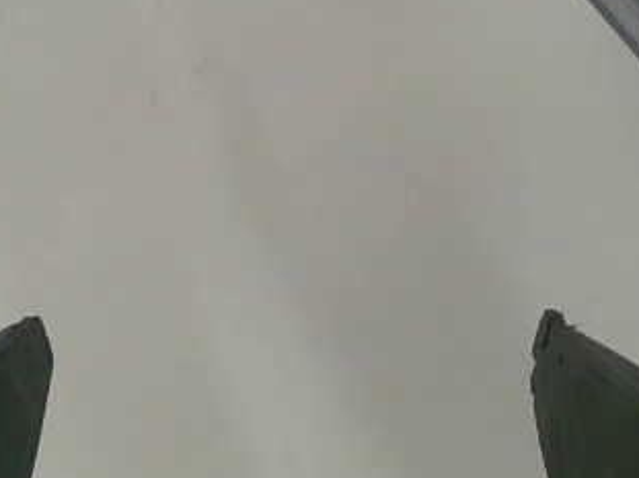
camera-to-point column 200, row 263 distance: 463 mm
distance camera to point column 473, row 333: 409 mm
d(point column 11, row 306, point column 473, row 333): 248 mm
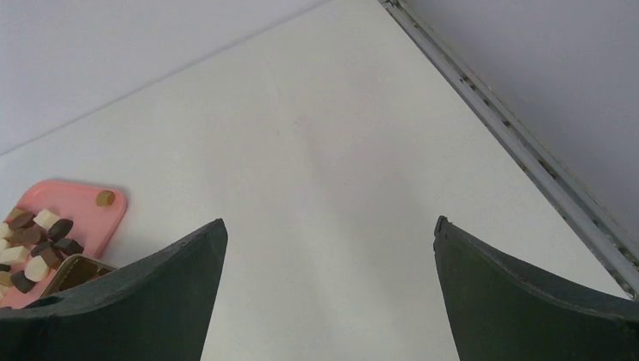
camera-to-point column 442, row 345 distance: 339 mm
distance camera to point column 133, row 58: 665 mm
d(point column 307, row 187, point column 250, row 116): 175 mm
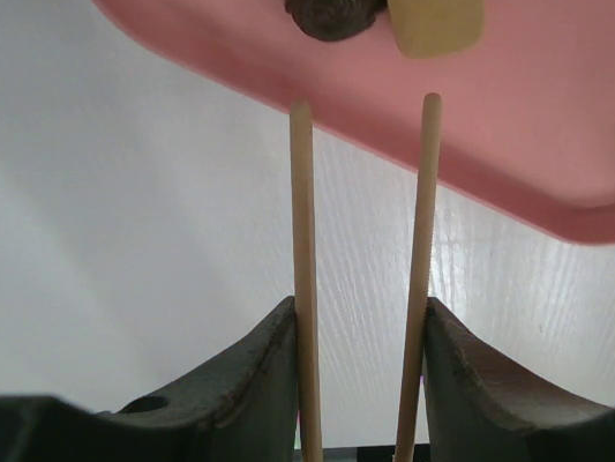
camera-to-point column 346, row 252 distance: 220 mm
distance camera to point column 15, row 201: 218 mm
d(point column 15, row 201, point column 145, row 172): 60 mm
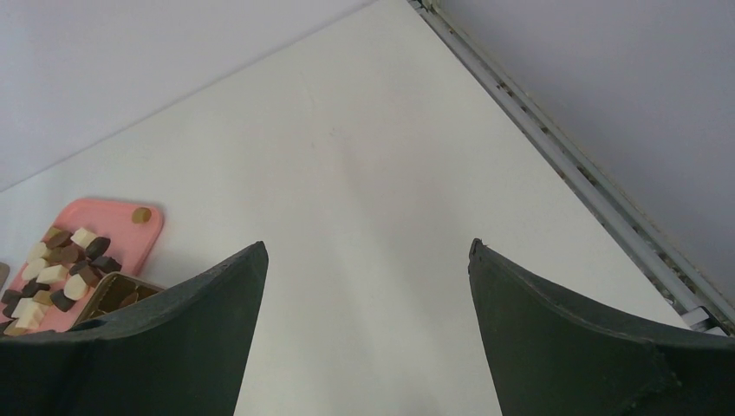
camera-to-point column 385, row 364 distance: 366 mm
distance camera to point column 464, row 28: 613 mm
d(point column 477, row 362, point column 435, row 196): 186 mm
